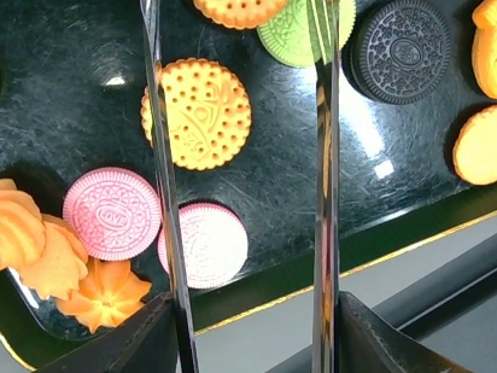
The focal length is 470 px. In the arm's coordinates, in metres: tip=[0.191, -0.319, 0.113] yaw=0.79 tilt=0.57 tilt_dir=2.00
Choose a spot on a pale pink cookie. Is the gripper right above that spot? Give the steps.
Pale pink cookie: at (218, 249)
Spot straight below the gripper: (217, 222)
Gap right in the picture ~ 0.000 m
Gap up in the picture ~ -0.014 m
Picture right, in the arm's axes = (cos(yaw), sin(yaw)) = (cos(0.79), sin(0.79)) = (0.704, 0.710)
Picture up, in the arm's axes = (-sin(yaw), cos(yaw)) = (-0.710, 0.704)
Move = gap right * picture right + gap up * picture up = 0.000 * (0.704, 0.710) + (-0.014) * (-0.710, 0.704) = (0.010, -0.010) m
Target = tip + move = (0.191, -0.319) + (0.010, -0.010) = (0.201, -0.329) m
Length of the move = sqrt(0.010**2 + (-0.010)**2) = 0.014 m
Lined up (within 0.02 m)? 0.014 < 0.02, so yes
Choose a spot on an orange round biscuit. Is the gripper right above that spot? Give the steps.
Orange round biscuit: at (204, 114)
Spot straight below the gripper: (217, 222)
Gap right in the picture ~ -0.005 m
Gap up in the picture ~ 0.053 m
Picture right, in the arm's axes = (cos(yaw), sin(yaw)) = (cos(0.79), sin(0.79)) = (0.704, 0.710)
Picture up, in the arm's axes = (-sin(yaw), cos(yaw)) = (-0.710, 0.704)
Move = gap right * picture right + gap up * picture up = -0.005 * (0.704, 0.710) + 0.053 * (-0.710, 0.704) = (-0.041, 0.034) m
Target = tip + move = (0.191, -0.319) + (-0.041, 0.034) = (0.150, -0.285) m
Length of the move = sqrt((-0.041)**2 + 0.034**2) = 0.053 m
Lined up (within 0.02 m)? 0.053 >= 0.02, so no
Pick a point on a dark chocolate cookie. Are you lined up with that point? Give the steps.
Dark chocolate cookie: at (403, 50)
Spot straight below the gripper: (217, 222)
Gap right in the picture ~ 0.087 m
Gap up in the picture ~ 0.079 m
Picture right, in the arm's axes = (cos(yaw), sin(yaw)) = (cos(0.79), sin(0.79)) = (0.704, 0.710)
Picture up, in the arm's axes = (-sin(yaw), cos(yaw)) = (-0.710, 0.704)
Move = gap right * picture right + gap up * picture up = 0.087 * (0.704, 0.710) + 0.079 * (-0.710, 0.704) = (0.005, 0.117) m
Target = tip + move = (0.191, -0.319) + (0.005, 0.117) = (0.196, -0.202) m
Length of the move = sqrt(0.005**2 + 0.117**2) = 0.117 m
Lined up (within 0.02 m)? 0.117 >= 0.02, so no
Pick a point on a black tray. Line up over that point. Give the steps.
Black tray: at (65, 98)
Spot straight below the gripper: (217, 222)
Gap right in the picture ~ -0.064 m
Gap up in the picture ~ 0.060 m
Picture right, in the arm's axes = (cos(yaw), sin(yaw)) = (cos(0.79), sin(0.79)) = (0.704, 0.710)
Picture up, in the arm's axes = (-sin(yaw), cos(yaw)) = (-0.710, 0.704)
Move = gap right * picture right + gap up * picture up = -0.064 * (0.704, 0.710) + 0.060 * (-0.710, 0.704) = (-0.088, -0.003) m
Target = tip + move = (0.191, -0.319) + (-0.088, -0.003) = (0.103, -0.322) m
Length of the move = sqrt((-0.088)**2 + (-0.003)**2) = 0.088 m
Lined up before moving (within 0.02 m)? 0.088 >= 0.02, so no
